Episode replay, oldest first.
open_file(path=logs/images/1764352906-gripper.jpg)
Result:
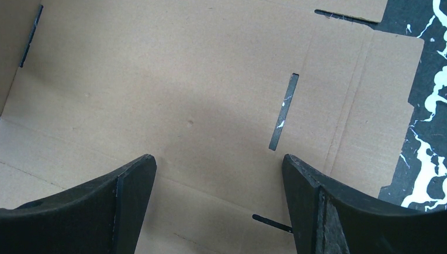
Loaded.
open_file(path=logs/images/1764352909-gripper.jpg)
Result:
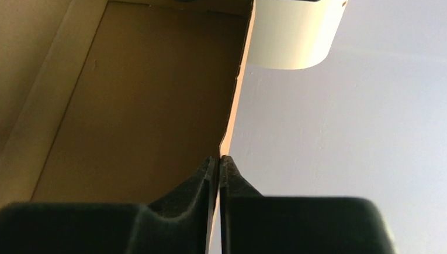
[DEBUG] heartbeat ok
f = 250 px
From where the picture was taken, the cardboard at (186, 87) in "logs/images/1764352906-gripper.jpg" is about one hundred sixty-nine millimetres away.
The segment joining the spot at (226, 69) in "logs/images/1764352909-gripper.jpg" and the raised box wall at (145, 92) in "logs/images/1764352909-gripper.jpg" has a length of sixty-one millimetres.
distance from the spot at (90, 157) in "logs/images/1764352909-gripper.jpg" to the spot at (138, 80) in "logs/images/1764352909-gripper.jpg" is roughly sixty-four millimetres
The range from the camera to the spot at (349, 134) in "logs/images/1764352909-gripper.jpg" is five hundred eighty-seven millimetres.
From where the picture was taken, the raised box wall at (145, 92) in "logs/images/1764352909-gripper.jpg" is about one hundred eighty-seven millimetres away.
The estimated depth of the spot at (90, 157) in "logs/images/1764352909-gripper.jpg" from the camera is one hundred seventy-nine millimetres.
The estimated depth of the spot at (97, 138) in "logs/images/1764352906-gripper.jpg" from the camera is one hundred seventy-seven millimetres.
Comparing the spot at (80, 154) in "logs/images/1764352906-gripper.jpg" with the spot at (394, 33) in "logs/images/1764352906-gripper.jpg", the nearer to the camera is the spot at (394, 33) in "logs/images/1764352906-gripper.jpg".
